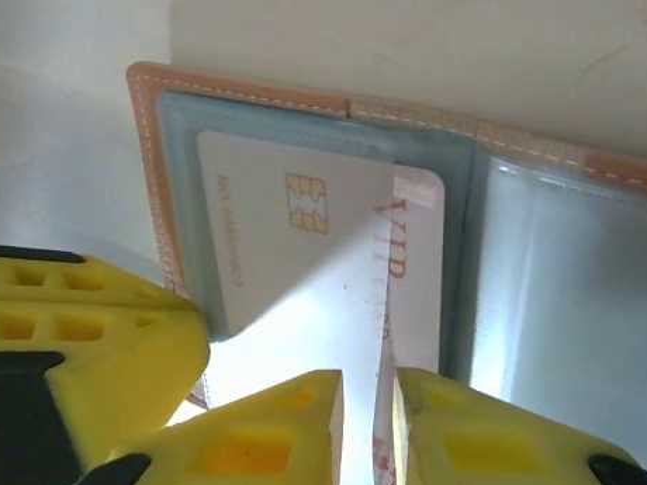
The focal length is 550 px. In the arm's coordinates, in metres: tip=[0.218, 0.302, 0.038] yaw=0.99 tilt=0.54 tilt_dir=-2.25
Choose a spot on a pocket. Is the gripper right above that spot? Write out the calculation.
Pocket: at (296, 255)
Spot straight below the gripper: (408, 350)
Offset right in the picture: about -0.025 m
Offset up in the picture: about 0.013 m
Picture right, in the arm's axes = (cos(yaw), sin(yaw)) = (cos(0.99), sin(0.99)) = (0.549, 0.836)
Picture up, in the arm's axes = (-sin(yaw), cos(yaw)) = (-0.836, 0.549)
Move = offset right * picture right + offset up * picture up = -0.025 * (0.549, 0.836) + 0.013 * (-0.836, 0.549) = (-0.025, -0.014) m
Goal = tip + move = (0.218, 0.302) + (-0.025, -0.014) = (0.193, 0.288) m
Length of the move = sqrt((-0.025)^2 + (-0.014)^2) = 0.029 m
Lined up (within 0.02 m)? 0.029 >= 0.02, so no
